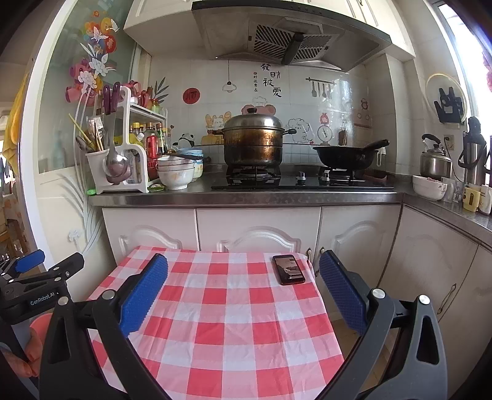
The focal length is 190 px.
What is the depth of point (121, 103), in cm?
48.1
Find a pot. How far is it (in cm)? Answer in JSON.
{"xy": [253, 136], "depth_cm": 69.0}
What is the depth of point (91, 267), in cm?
57.8
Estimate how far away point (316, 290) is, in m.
0.413
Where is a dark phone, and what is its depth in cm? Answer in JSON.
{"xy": [289, 272], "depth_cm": 48.6}
